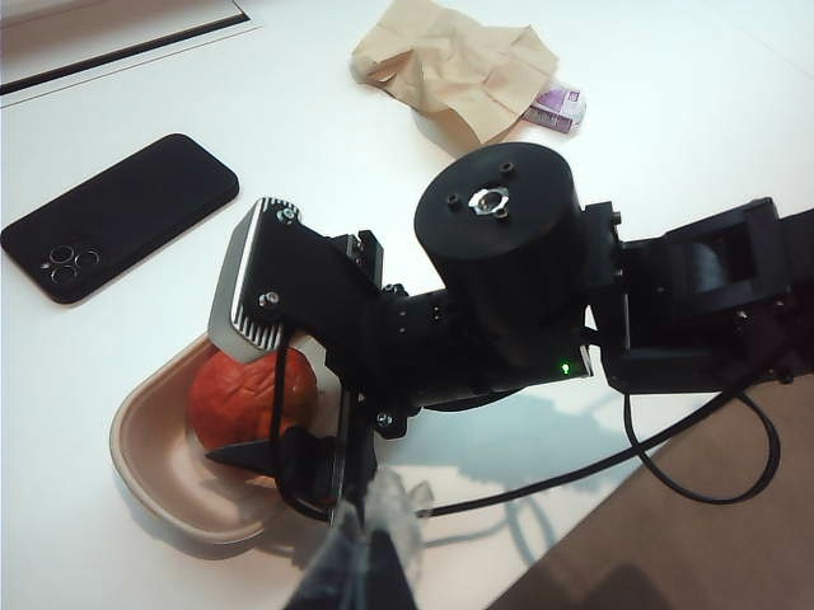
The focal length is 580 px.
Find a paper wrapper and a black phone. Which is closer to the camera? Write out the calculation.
Paper wrapper: pixel (430, 56), depth ≈ 57.0 cm
Black phone: pixel (99, 228), depth ≈ 43.2 cm
Compare the depths: 43.2 < 57.0
Answer: black phone
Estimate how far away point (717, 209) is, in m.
0.54
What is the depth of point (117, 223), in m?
0.44
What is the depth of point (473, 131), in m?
0.50
